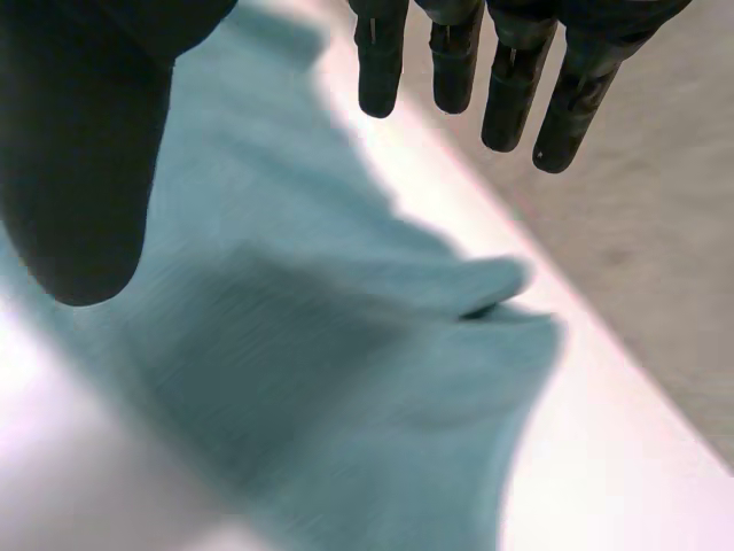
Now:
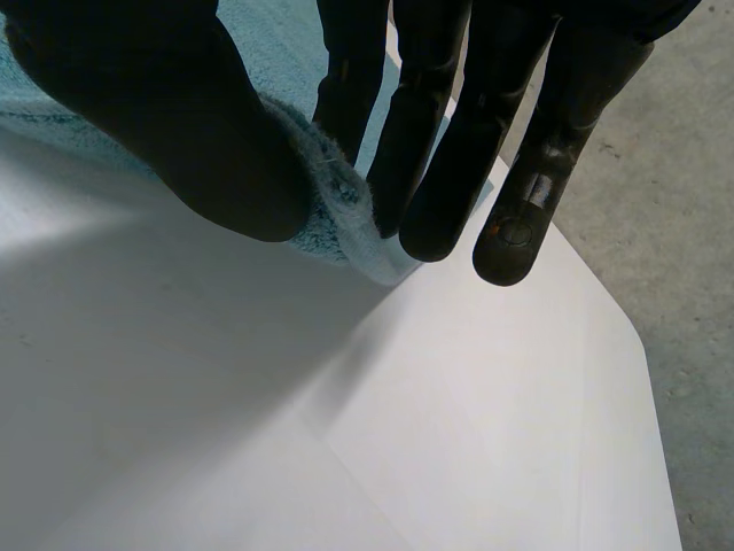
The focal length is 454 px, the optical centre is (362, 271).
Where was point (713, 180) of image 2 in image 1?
out of view
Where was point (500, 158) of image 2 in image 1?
[632, 364]
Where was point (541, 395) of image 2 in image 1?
out of view
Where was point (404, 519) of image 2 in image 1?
out of view
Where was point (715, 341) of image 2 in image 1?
out of view
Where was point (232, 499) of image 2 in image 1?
out of view
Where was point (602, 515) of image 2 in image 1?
out of view
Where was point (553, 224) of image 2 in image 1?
[697, 438]
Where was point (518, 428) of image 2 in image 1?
out of view
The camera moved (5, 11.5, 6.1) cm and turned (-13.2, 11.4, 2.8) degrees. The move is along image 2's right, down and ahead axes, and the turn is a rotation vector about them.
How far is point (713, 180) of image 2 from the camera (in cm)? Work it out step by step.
In image 1: out of view, so can't triangulate
Depth ≈ 52.7 cm
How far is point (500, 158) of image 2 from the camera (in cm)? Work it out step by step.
In image 1: (632, 364)
Lens distortion: small
With the camera's turn undone = (632, 364) rotated by (13.2, -11.4, -2.8) degrees = (519, 245)
Disparity in y = 245 - 158 = 87 px
Pixels from centre = 245 - 271 = -26 px
Depth = (focal length × move down - pixels from centre × move ahead) / disparity = (454 × 11.5 - (-26) × 6.1) / 87 = (5221 - (-158.6)) / 87 = 5379.6 / 87 = 61.8 cm
